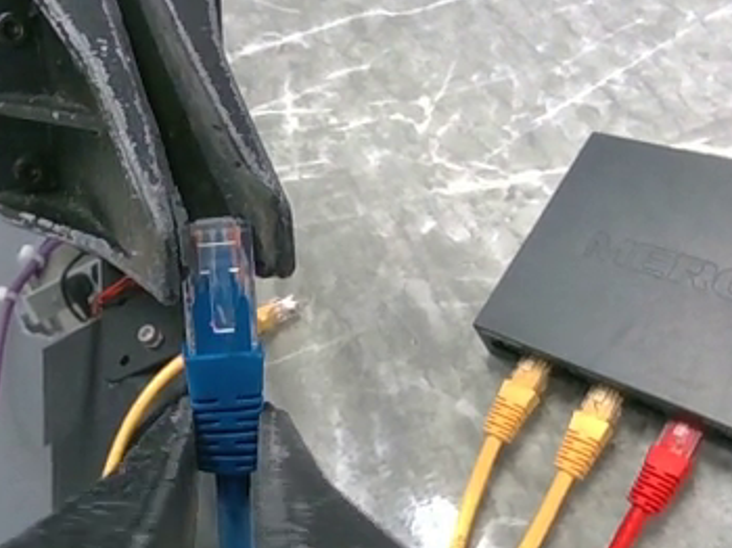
Q1. Camera's-eye view: which sideways move, right or left, would carry the gripper clear of the red plug?
A1. left

Q2. If this photo were printed across a two-page spread, which page would the red plug be on, left or right?
A2. right

Q3. In a list sorted by decreasing x-coordinate, would an object exactly at the image centre come after or before the matte black rectangular box at column 722, row 287?
A3. after

